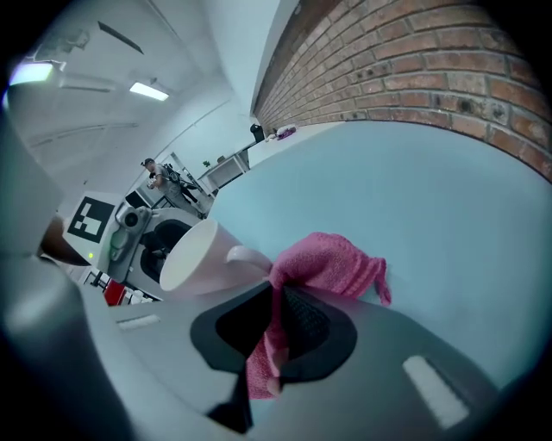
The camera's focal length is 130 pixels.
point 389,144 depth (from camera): 24 centimetres
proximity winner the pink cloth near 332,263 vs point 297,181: the pink cloth near 332,263
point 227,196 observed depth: 48 centimetres
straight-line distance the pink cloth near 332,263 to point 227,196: 47 centimetres
